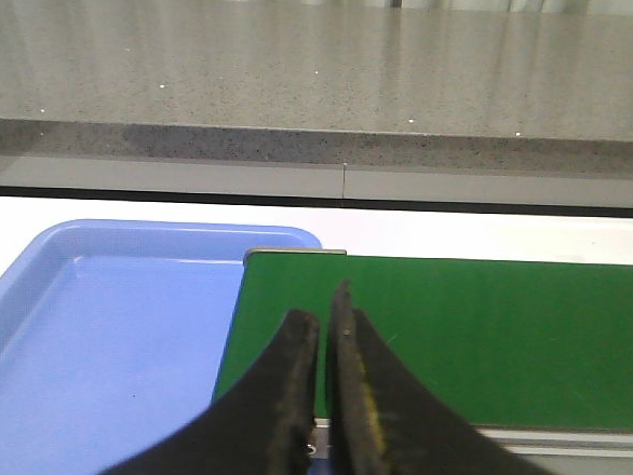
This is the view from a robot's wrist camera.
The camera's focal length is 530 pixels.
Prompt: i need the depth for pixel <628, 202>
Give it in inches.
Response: I'd say 22.8 in.

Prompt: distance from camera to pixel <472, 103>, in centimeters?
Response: Estimated at 62.7 cm.

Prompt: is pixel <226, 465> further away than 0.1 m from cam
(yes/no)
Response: no

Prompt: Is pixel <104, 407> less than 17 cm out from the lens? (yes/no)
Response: no

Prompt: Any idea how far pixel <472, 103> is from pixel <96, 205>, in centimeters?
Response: My estimate is 45.3 cm.

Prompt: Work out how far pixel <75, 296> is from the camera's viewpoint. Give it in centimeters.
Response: I'd estimate 47.9 cm.

